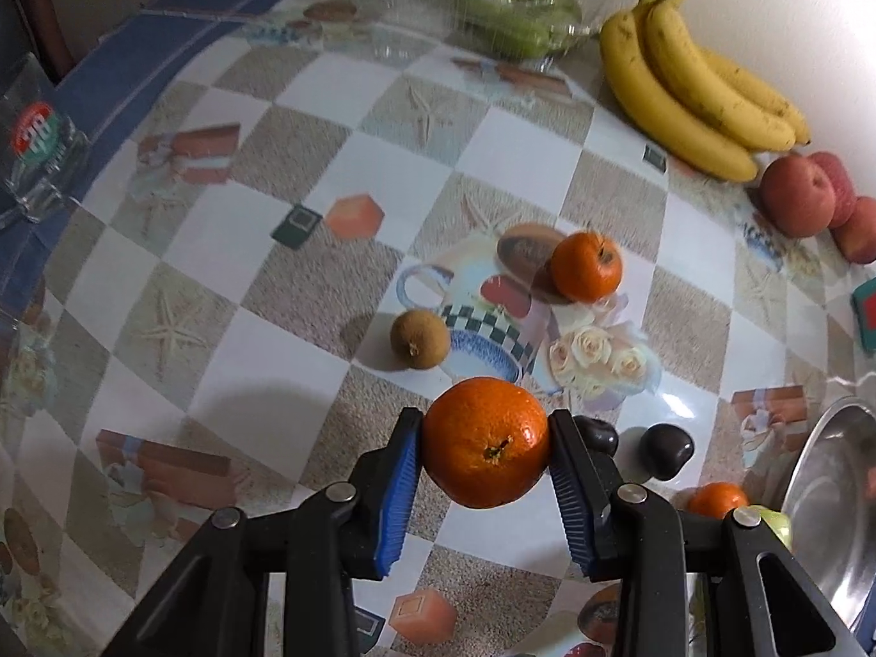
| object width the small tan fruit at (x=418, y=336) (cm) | 2.6 |
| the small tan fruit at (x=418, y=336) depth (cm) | 16.2 |
